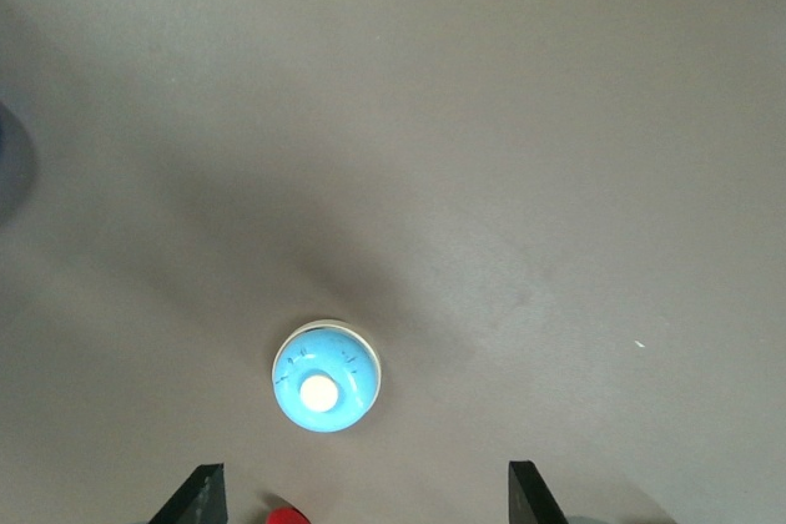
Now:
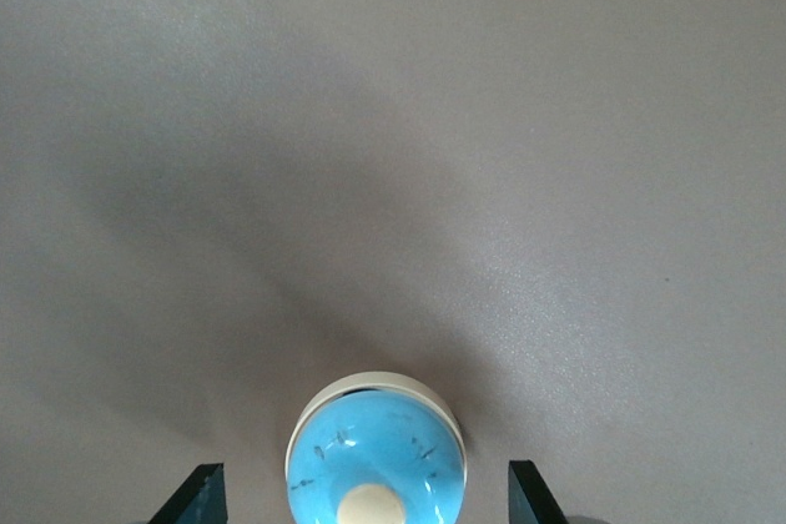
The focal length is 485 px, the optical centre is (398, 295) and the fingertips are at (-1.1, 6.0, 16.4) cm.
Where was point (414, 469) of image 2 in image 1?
[343, 368]
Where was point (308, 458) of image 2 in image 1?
[285, 364]
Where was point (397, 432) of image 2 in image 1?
[334, 349]
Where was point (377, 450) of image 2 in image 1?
[322, 359]
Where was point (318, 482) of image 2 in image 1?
[290, 377]
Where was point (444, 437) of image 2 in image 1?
[362, 353]
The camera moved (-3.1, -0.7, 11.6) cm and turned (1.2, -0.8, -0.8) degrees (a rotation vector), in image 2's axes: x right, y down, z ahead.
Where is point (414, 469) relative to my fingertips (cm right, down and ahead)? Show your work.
Match in image 1: (343, 368)
Lens distortion: small
Corrected for the turn = (343, 368) rotated by (-1.2, 0.8, 0.8) degrees = (349, 378)
Shift in y = 378 - 469 = -91 px
Pixels from centre = 378 - 295 = 83 px
Depth = (focal length · move down - pixels from centre · move ahead) / shift = (485 · (-0.7) - 83 · 11.6) / (-91) = (-339.5 - 962.8) / (-91) = -1302.3 / (-91) = 14.3 cm
Right of the camera = (x - centre x) · depth / focal length = (414 - 398) · 14.3 / 485 = 0.5 cm
Down from the camera = (y - centre y) · depth / focal length = (469 - 295) · 14.3 / 485 = 5.1 cm
Offset = (right, down, depth) - fingertips = (0.5, 5.1, 14.3) - (-1.1, 6.0, 16.4) = (1.6, -0.9, -2.1) cm
Between the fingers? maybe
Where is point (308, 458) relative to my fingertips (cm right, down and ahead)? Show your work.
Match in image 1: (285, 364)
Lens distortion: small
Corrected for the turn = (285, 364) rotated by (-1.2, 0.8, 0.8) degrees = (291, 373)
Shift in y = 373 - 458 = -85 px
Pixels from centre = 373 - 295 = 78 px
Depth = (focal length · move down - pixels from centre · move ahead) / shift = (485 · (-0.7) - 78 · 11.6) / (-85) = (-339.5 - 904.8) / (-85) = -1244.3 / (-85) = 14.6 cm
Right of the camera = (x - centre x) · depth / focal length = (308 - 398) · 14.6 / 485 = -2.7 cm
Down from the camera = (y - centre y) · depth / focal length = (458 - 295) · 14.6 / 485 = 4.9 cm
Offset = (right, down, depth) - fingertips = (-2.7, 4.9, 14.6) - (-1.1, 6.0, 16.4) = (-1.6, -1.1, -1.8) cm
Between the fingers? maybe
